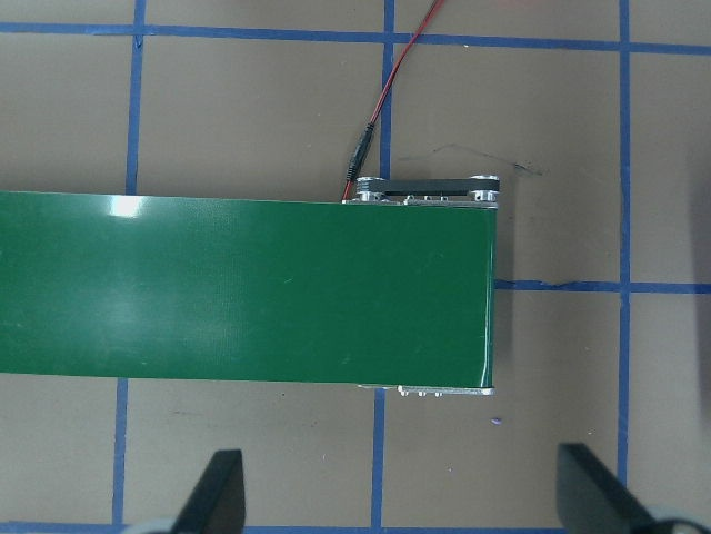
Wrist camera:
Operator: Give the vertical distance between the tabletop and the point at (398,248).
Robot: 72 mm
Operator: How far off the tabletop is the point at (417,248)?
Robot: 72 mm
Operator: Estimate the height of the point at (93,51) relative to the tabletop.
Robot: 0 mm
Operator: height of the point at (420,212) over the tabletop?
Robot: 73 mm
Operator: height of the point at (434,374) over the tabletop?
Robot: 72 mm
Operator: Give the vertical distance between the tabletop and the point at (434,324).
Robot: 72 mm
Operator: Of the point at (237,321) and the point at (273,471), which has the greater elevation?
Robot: the point at (237,321)
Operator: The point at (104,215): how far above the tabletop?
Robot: 70 mm
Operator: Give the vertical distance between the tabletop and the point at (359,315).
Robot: 71 mm
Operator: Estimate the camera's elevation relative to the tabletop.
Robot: 499 mm
